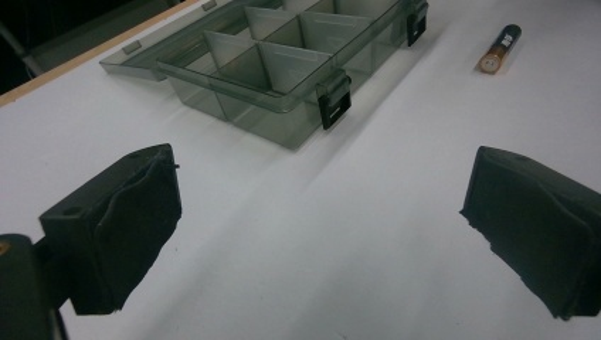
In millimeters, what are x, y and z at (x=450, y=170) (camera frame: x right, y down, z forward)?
(81, 0, 166)

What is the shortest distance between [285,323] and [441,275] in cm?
6.9

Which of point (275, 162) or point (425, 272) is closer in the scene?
point (425, 272)

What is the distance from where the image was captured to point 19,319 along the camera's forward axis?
0.146 feet

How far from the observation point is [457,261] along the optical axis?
133mm

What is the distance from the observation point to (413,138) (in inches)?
7.37

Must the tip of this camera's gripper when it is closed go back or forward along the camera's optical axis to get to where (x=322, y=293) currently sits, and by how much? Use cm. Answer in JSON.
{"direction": "forward", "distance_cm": 2.2}

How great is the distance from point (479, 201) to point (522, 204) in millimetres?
13

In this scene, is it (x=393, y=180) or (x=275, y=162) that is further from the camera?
(x=275, y=162)

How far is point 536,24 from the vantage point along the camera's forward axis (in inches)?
9.93

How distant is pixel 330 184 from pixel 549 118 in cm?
13.5

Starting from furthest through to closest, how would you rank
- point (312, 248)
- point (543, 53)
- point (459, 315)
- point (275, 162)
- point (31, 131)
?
1. point (31, 131)
2. point (543, 53)
3. point (275, 162)
4. point (312, 248)
5. point (459, 315)

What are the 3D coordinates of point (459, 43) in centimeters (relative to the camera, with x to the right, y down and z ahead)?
(13.1, -10.5, 25.2)

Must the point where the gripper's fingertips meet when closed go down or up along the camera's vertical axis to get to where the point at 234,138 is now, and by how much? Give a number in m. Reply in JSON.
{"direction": "up", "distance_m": 0.025}

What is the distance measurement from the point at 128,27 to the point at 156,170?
187.9 centimetres

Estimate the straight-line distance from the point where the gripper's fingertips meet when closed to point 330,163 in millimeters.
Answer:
74

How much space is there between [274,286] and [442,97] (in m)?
0.166

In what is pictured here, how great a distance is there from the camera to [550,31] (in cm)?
24.1

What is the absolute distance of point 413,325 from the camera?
119 millimetres

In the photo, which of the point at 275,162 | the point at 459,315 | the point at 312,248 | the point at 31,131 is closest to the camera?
the point at 459,315

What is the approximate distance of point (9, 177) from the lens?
0.230m

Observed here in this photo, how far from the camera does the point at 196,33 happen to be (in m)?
0.246

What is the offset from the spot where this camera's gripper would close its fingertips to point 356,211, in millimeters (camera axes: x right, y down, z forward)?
(19, 19, 47)

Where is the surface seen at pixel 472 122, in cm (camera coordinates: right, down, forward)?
(10.6, -2.9, 18.8)

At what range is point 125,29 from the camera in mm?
1572

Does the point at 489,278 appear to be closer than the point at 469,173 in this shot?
Yes

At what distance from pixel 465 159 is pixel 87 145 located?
27.2 cm
